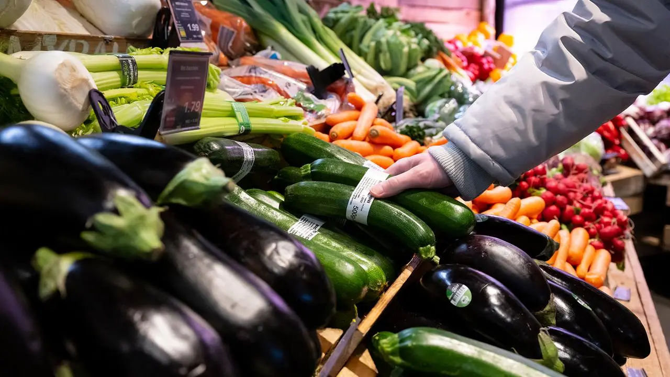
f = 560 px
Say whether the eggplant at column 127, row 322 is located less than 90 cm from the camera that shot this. yes
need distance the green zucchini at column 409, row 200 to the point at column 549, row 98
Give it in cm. approximately 22.9 cm
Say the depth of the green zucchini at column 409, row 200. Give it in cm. approximately 72.1 cm
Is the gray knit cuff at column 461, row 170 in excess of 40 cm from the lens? yes
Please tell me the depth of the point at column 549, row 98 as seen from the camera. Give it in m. approximately 0.729 m
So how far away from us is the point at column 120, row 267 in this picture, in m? approximately 0.403 m
